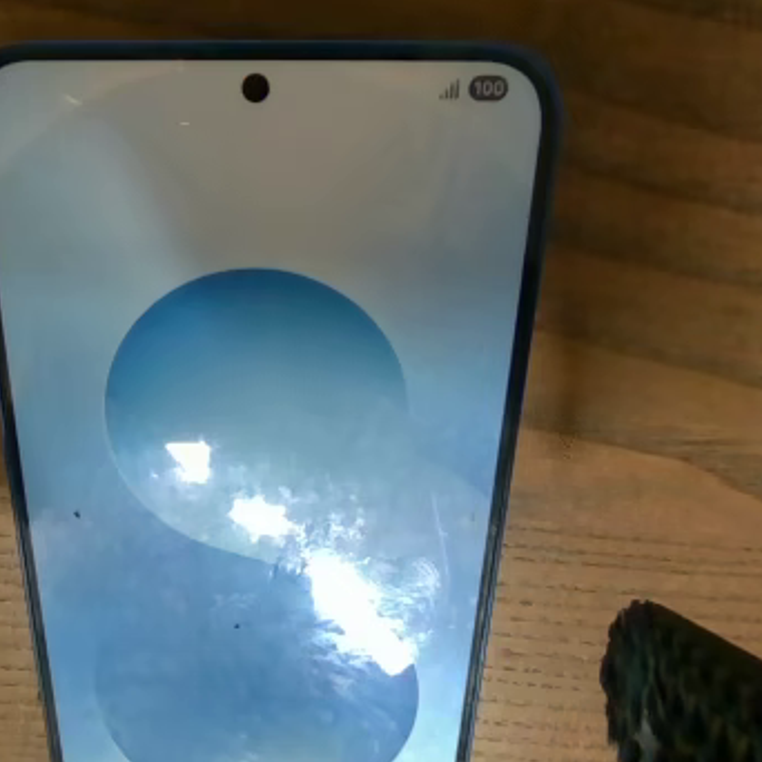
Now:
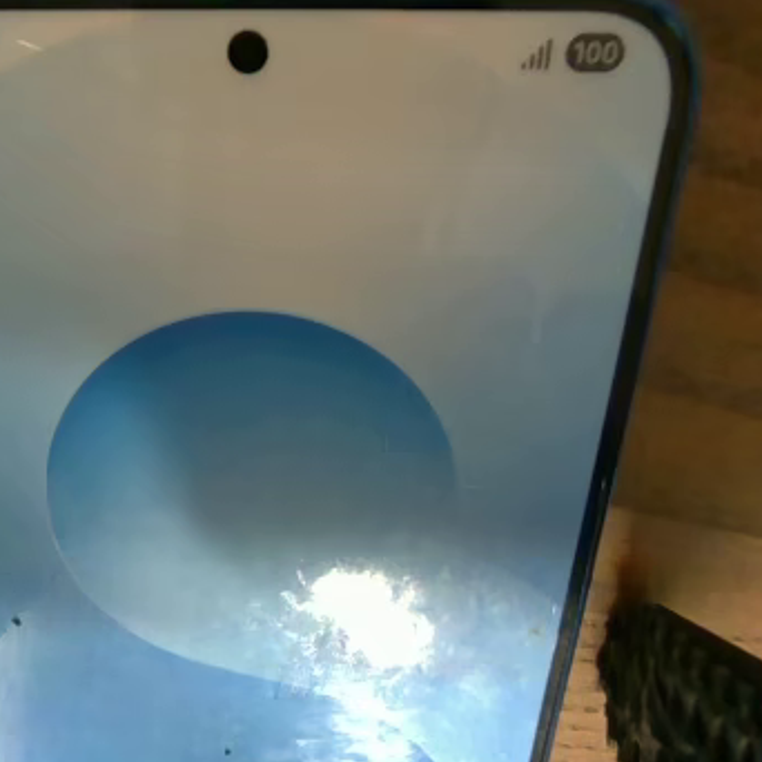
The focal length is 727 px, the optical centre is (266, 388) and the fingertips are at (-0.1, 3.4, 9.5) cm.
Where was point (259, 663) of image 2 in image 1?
[261, 548]
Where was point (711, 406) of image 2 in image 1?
[600, 348]
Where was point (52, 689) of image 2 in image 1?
[99, 572]
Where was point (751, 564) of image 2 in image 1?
[641, 476]
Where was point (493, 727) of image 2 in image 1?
[444, 602]
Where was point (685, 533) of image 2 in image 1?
[588, 450]
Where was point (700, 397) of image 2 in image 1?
[591, 341]
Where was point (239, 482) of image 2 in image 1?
[247, 401]
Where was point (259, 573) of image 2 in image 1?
[261, 475]
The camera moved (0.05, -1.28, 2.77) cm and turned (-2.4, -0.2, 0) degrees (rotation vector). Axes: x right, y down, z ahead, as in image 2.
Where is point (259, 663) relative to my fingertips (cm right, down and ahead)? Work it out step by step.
In image 1: (261, 548)
Lens distortion: small
With the camera's turn undone = (261, 548) rotated by (2.4, 0.2, 0) degrees = (264, 516)
Disparity in y = 516 - 663 = -147 px
Pixels from centre = 516 - 388 = 128 px
Depth = (focal length * move down - pixels from centre * move ahead) / disparity = (727 * (-1.28) - 128 * 2.77) / (-147) = (-930.56 - 354.56) / (-147) = -1285.12 / (-147) = 8.7 cm
Right of the camera = (x - centre x) * depth / focal length = (259 - 266) * 8.7 / 727 = -0.1 cm
Down from the camera = (y - centre y) * depth / focal length = (663 - 388) * 8.7 / 727 = 3.3 cm
Offset = (right, down, depth) - fingertips = (-0.1, 3.3, 8.7) - (-0.1, 3.4, 9.5) = (0.0, -0.1, -0.8) cm
Between the fingers? yes
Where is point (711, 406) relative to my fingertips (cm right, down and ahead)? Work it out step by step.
In image 1: (600, 348)
Lens distortion: small
With the camera's turn undone = (600, 348) rotated by (2.4, 0.2, 0) degrees = (604, 317)
Disparity in x = 604 - 711 = -107 px
Pixels from centre = 604 - 266 = 338 px
Depth = (focal length * move right - pixels from centre * move ahead) / disparity = (727 * 0.05 - 338 * 2.77) / (-107) = (36.35 - 936.26) / (-107) = -899.91 / (-107) = 8.4 cm
Right of the camera = (x - centre x) * depth / focal length = (711 - 266) * 8.4 / 727 = 5.1 cm
Down from the camera = (y - centre y) * depth / focal length = (406 - 388) * 8.4 / 727 = 0.2 cm
Offset = (right, down, depth) - fingertips = (5.1, 0.2, 8.4) - (-0.1, 3.4, 9.5) = (5.2, -3.2, -1.1) cm
Between the fingers? no
